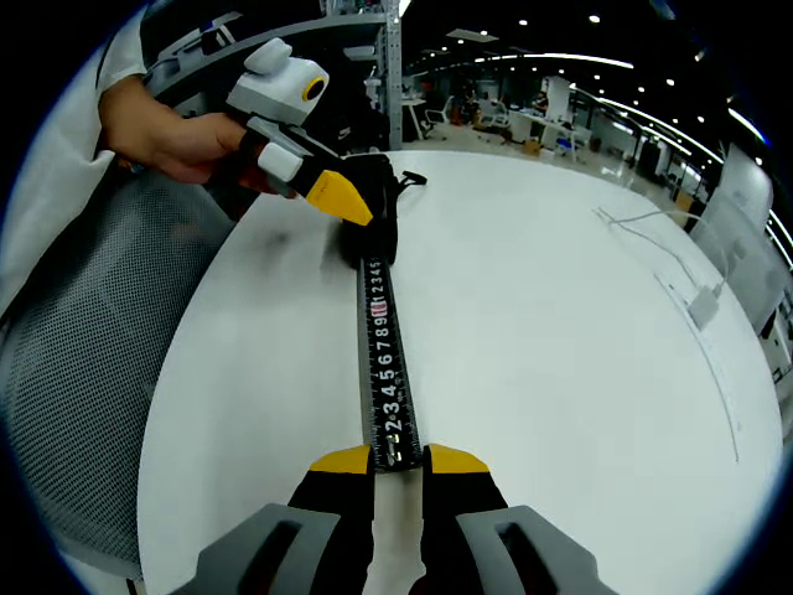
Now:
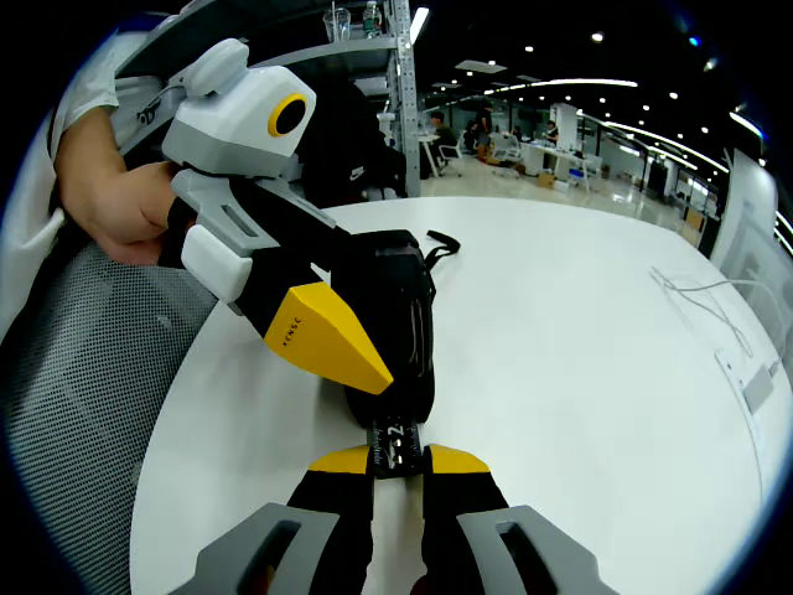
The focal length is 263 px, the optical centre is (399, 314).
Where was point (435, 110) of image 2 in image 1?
[423, 75]
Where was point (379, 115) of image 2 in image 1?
[366, 81]
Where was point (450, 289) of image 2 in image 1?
[418, 207]
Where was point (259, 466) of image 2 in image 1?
[278, 309]
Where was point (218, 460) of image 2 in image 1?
[244, 314]
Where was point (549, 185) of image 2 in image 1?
[535, 152]
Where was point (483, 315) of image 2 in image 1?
[441, 221]
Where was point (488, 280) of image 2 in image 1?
[448, 202]
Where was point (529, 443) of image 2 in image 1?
[469, 286]
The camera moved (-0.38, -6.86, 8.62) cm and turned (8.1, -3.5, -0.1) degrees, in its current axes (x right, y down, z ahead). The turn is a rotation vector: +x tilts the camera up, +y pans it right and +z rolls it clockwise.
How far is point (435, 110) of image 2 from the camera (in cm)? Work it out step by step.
Match in image 1: (423, 75)
Lens distortion: too large to triangulate
Depth ≈ 427.7 cm
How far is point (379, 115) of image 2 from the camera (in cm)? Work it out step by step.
Match in image 1: (366, 81)
Lens distortion: too large to triangulate
Depth ≈ 92.8 cm
